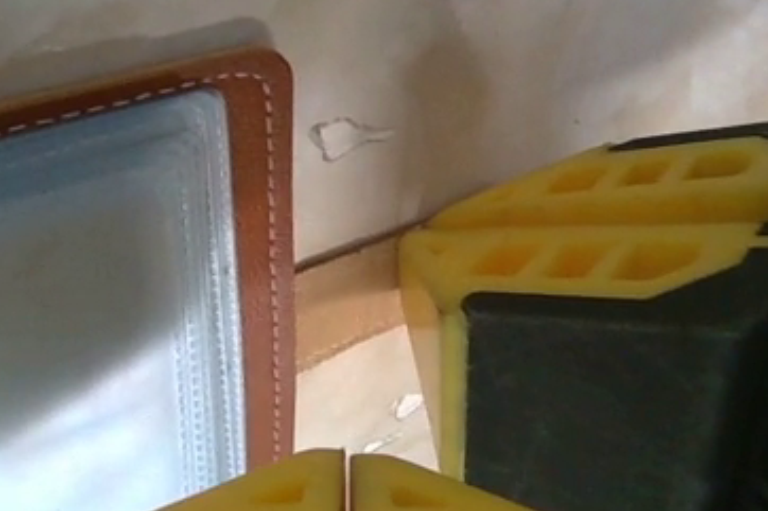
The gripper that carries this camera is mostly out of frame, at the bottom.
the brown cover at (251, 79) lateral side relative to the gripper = Left.
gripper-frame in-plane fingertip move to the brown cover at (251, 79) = 1.3 cm left; 3.6 cm up.
